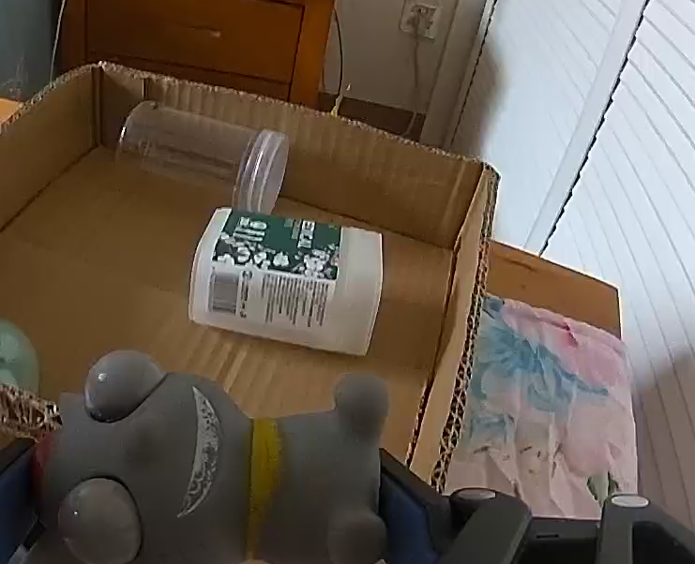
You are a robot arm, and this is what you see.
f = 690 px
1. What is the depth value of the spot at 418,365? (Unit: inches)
13.1
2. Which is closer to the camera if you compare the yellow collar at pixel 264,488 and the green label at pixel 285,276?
yellow collar
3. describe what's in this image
A grey toy with a yellow band sits at the gripper in front of an open cardboard box holding a clear plastic container and a white labelled bottle, with wooden drawers and white slatted doors behind.
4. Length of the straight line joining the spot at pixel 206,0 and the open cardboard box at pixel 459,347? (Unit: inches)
37.6
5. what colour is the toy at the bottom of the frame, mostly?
grey
